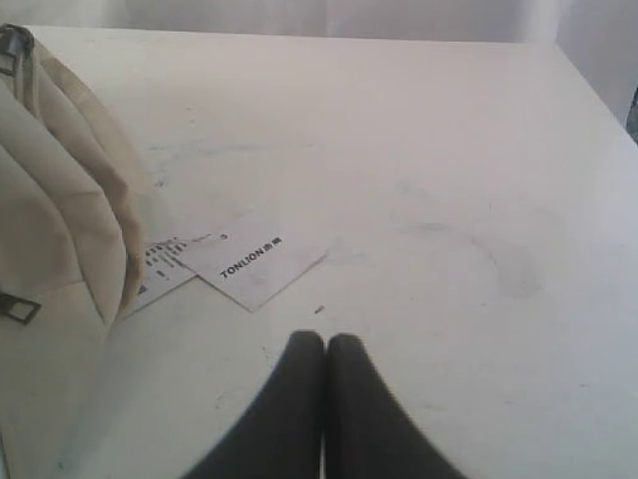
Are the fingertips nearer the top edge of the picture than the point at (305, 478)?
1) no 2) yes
2
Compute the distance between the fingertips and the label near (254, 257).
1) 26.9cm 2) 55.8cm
1
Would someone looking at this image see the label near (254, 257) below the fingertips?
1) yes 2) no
2
